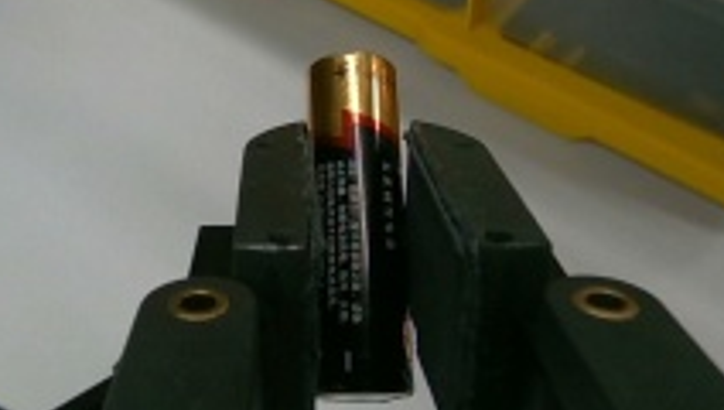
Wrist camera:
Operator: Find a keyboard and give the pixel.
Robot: This image doesn't seem to have a keyboard in it.
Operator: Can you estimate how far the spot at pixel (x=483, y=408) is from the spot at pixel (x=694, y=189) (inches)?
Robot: 9.9 inches
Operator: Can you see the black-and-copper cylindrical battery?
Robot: yes
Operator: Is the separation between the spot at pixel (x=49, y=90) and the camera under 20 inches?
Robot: yes
